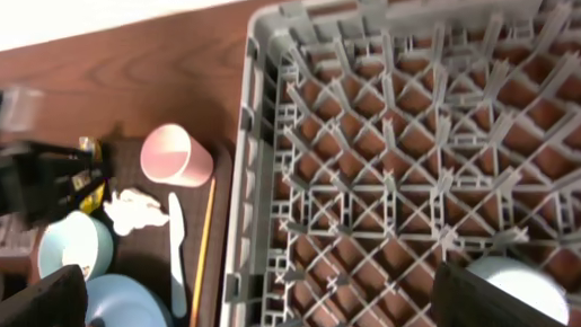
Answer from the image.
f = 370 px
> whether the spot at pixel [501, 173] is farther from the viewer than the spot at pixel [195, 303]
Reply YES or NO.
NO.
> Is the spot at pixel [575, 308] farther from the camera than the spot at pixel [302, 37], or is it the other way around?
spot at pixel [302, 37]
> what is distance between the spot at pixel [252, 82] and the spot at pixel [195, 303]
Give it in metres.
0.299
